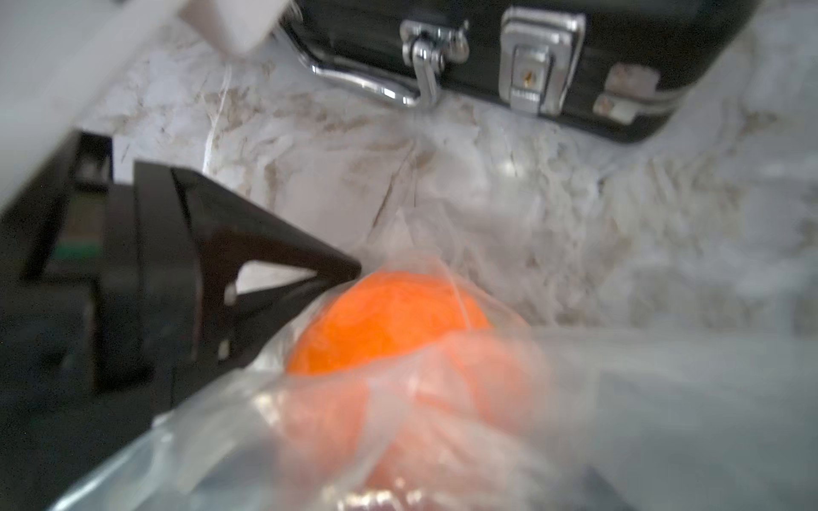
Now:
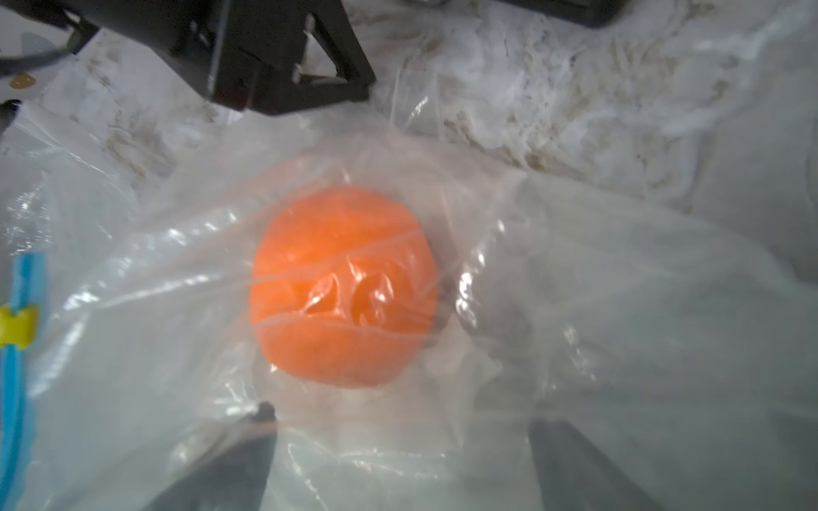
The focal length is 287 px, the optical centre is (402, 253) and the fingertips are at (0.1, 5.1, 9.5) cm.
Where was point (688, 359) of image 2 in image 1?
out of view
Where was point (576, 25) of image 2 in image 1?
[600, 139]
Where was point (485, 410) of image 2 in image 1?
out of view
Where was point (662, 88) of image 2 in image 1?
[727, 228]
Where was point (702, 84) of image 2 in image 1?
[781, 223]
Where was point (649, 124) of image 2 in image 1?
[718, 278]
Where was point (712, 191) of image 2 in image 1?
out of view
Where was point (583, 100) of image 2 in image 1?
[623, 240]
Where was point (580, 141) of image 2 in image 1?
[627, 299]
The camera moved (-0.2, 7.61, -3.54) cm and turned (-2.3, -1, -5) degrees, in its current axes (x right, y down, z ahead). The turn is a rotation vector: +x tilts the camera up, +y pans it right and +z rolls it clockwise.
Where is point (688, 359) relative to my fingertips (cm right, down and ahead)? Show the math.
Same point in image 1: out of view, so can't triangulate
Depth by eye ≈ 12.0 cm
Right of the camera ≈ 12.0 cm
Down from the camera ≈ 4.1 cm
Offset = (right, down, depth) − fingertips = (12.0, 4.1, 12.0) − (0.1, 5.1, 9.5) = (11.9, -1.0, 2.5) cm
Between the fingers? no
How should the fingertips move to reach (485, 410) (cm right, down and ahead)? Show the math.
Same point in image 1: out of view, so can't triangulate
Depth by eye ≈ 13.6 cm
Right of the camera ≈ 3.9 cm
Down from the camera ≈ 6.9 cm
Offset = (right, down, depth) − fingertips = (3.9, 6.9, 13.6) − (0.1, 5.1, 9.5) = (3.8, 1.8, 4.1) cm
Between the fingers? no
